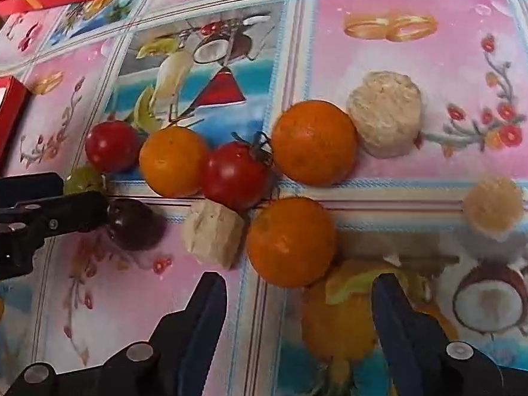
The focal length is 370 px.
How do I get the mandarin at (173, 154) to the location of the red tomato at (113, 144)? Answer in camera directions: left/right, up/down, forward/back. Measure in millimeters. Positive means right and up and forward. Return JSON.
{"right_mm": -42, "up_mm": 8, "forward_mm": 19}
Fingers open to 87 mm. Is the orange at (311, 138) narrow enough for them? Return JSON.
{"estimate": true}
Moving the orange at (311, 138) toward the mandarin: is that a move to the left or to the right in this view? Return JSON.
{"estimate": "left"}
